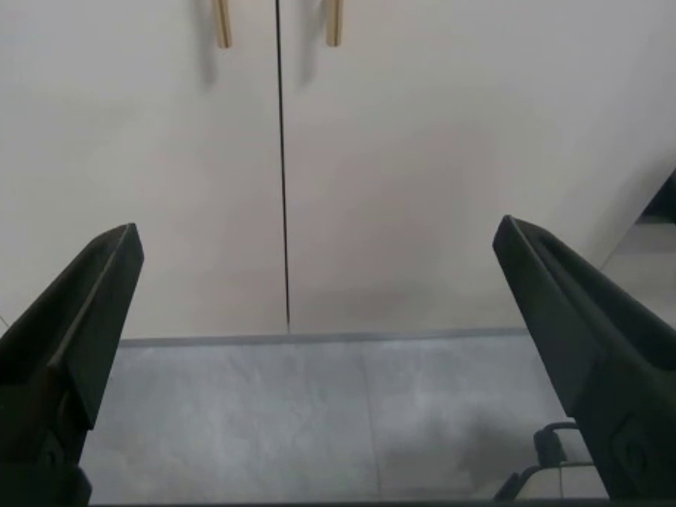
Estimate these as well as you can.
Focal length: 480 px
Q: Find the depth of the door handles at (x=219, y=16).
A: 0.314 m
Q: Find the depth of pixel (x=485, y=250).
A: 0.583 m
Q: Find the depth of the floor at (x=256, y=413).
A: 0.688 m
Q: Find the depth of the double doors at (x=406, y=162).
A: 0.466 m
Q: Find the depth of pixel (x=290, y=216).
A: 0.500 m
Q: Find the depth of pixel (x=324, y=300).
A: 0.619 m
